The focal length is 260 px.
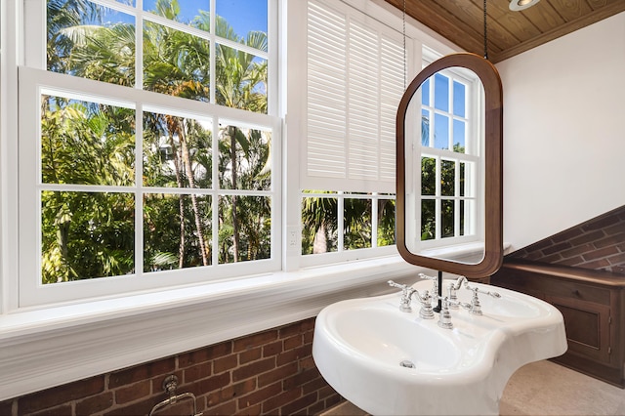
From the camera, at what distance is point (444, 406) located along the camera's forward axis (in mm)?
629

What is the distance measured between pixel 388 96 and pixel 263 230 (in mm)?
1730

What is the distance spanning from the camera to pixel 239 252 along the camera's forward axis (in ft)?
8.55

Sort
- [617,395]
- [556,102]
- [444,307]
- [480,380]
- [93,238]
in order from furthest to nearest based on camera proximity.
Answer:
1. [93,238]
2. [556,102]
3. [617,395]
4. [444,307]
5. [480,380]

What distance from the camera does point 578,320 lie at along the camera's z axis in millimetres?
1560

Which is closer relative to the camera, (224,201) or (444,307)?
(444,307)

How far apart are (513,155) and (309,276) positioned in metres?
1.50

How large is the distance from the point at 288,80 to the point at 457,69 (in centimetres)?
76

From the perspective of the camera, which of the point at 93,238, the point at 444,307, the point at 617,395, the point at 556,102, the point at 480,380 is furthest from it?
the point at 93,238

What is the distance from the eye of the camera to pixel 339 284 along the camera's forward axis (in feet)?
4.29

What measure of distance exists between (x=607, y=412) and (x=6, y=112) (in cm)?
254

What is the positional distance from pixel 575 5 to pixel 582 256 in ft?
4.57

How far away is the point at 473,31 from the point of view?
1914mm

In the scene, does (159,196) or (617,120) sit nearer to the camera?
(617,120)

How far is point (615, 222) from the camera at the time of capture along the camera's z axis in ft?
4.34

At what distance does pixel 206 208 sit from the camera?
263 centimetres

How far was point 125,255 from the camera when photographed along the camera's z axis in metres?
2.43

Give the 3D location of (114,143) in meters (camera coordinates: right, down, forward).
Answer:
(-1.74, -0.57, 2.33)

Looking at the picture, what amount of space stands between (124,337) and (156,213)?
1901 millimetres

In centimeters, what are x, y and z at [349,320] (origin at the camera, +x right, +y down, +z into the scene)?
(15, 47, 109)

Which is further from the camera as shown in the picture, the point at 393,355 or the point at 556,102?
the point at 556,102

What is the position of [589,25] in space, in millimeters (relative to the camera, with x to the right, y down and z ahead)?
(1477, -972, 1411)

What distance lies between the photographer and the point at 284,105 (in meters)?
1.32
